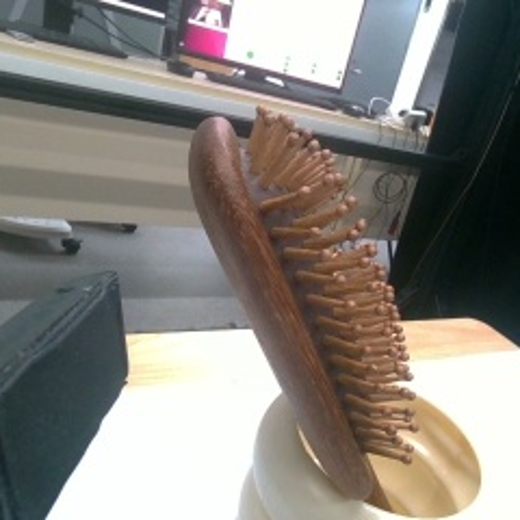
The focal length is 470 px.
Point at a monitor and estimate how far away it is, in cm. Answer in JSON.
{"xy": [282, 40], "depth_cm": 161.1}
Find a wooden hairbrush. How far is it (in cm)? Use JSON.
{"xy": [274, 200], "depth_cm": 11.0}
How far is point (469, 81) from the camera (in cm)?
126.0
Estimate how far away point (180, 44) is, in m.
1.514
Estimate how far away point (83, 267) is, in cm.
168.4
